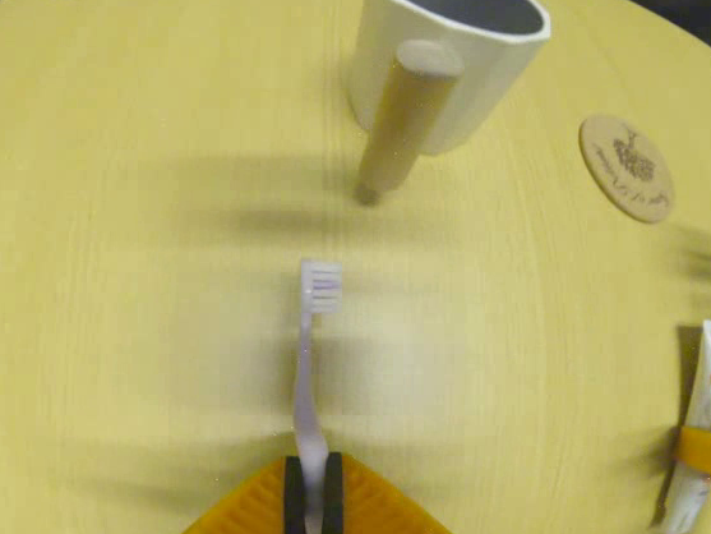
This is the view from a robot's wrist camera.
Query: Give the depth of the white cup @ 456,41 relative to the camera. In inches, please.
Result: About 5.1 in.
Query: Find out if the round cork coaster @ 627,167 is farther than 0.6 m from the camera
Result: Nope.
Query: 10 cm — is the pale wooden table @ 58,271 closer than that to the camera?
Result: Nope.
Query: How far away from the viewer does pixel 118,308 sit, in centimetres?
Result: About 16.6 cm.
